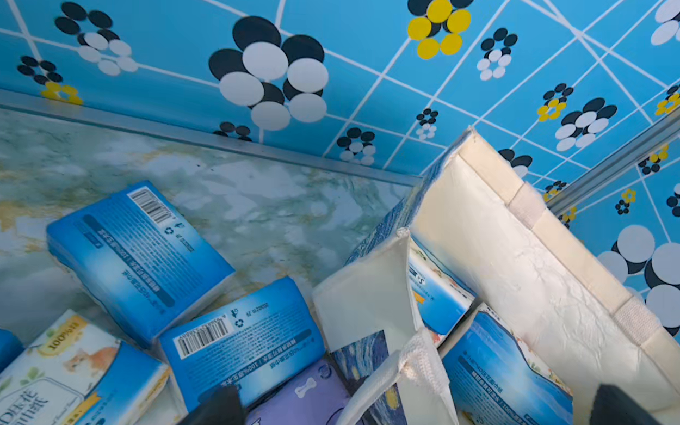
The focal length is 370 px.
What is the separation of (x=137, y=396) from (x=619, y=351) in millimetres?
460

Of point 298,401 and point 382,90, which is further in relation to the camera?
point 382,90

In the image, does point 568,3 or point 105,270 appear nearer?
point 105,270

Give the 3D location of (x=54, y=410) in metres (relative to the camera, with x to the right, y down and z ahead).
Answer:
(-0.202, 0.134, 0.318)

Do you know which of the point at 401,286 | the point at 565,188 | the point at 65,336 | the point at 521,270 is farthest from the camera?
the point at 565,188

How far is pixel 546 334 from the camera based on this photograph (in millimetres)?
382

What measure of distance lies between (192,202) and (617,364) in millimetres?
534

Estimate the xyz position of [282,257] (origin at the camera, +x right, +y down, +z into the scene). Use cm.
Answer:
(-7.1, 5.6, 52.0)

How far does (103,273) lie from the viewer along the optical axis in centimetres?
37.4

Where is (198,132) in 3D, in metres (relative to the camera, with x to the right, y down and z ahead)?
(-0.198, -0.111, 0.580)

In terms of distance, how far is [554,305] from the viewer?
372 millimetres

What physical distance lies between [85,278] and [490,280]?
15.60 inches

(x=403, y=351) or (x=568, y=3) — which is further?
(x=568, y=3)

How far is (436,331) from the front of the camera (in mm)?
380

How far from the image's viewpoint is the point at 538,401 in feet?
1.111

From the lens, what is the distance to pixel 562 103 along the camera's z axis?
60.0cm

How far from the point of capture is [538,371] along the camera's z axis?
36.4 centimetres

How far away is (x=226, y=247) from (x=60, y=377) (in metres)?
0.199

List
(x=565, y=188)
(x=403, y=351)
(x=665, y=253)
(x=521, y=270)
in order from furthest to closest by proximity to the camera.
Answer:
(x=565, y=188), (x=665, y=253), (x=521, y=270), (x=403, y=351)

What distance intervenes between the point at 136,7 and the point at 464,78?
42.7 cm

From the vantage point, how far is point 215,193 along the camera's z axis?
0.529 meters

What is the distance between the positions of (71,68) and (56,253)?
0.228 metres

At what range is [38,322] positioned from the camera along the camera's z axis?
1.311 feet
